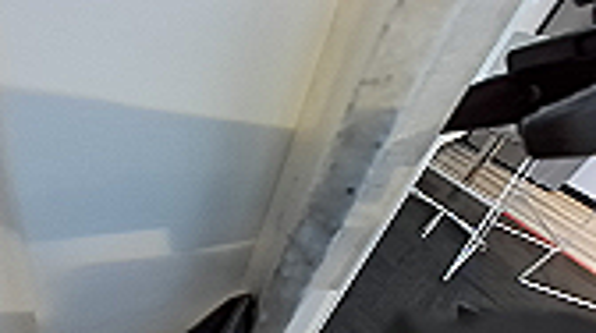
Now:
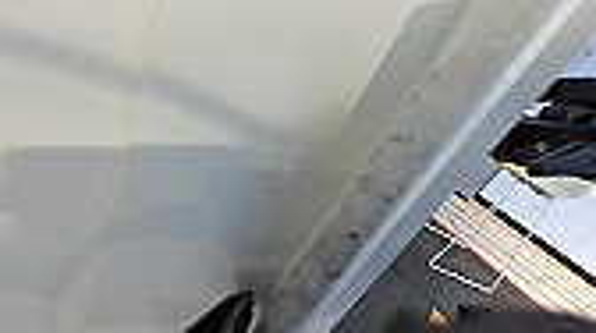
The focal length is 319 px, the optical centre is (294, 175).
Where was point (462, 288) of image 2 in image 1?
[566, 307]
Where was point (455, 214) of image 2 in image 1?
[549, 215]
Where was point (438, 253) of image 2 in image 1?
[531, 265]
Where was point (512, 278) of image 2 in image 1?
out of view
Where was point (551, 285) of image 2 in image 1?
out of view
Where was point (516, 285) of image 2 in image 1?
out of view
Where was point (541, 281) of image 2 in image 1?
out of view
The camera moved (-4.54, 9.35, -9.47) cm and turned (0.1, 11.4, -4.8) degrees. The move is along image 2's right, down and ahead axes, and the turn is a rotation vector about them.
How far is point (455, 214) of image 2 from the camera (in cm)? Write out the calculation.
Same point in image 1: (549, 215)
Lens distortion: small
Corrected for the turn = (549, 215) rotated by (-0.1, -11.4, 4.8) degrees = (455, 227)
Disparity in y = 227 - 214 = 13 px
Pixels from centre = 227 - 175 = 52 px
Depth = (focal length × move down - pixels from centre × move ahead) / disparity = (319 × 9.35 - 52 × (-9.47)) / 13 = (2982.65 - (-492.44)) / 13 = 3475.09 / 13 = 267.3 cm
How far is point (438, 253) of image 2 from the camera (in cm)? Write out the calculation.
Same point in image 1: (531, 265)
Lens distortion: small
Corrected for the turn = (531, 265) rotated by (-0.1, -11.4, 4.8) degrees = (437, 270)
Disparity in y = 270 - 253 = 17 px
Pixels from centre = 270 - 175 = 95 px
Depth = (focal length × move down - pixels from centre × move ahead) / disparity = (319 × 9.35 - 95 × (-9.47)) / 17 = (2982.65 - (-899.65)) / 17 = 3882.3 / 17 = 228.4 cm
